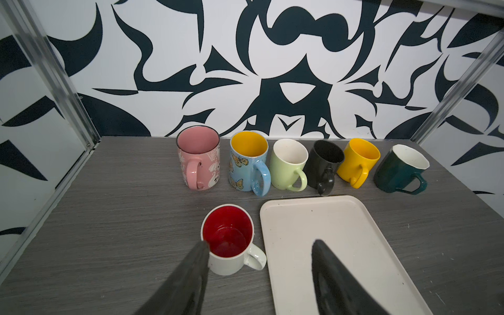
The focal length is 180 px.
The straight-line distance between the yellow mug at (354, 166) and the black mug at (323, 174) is 9.7 centimetres.
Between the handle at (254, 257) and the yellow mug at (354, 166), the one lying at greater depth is the yellow mug.
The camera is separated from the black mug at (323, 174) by 43.6 centimetres.
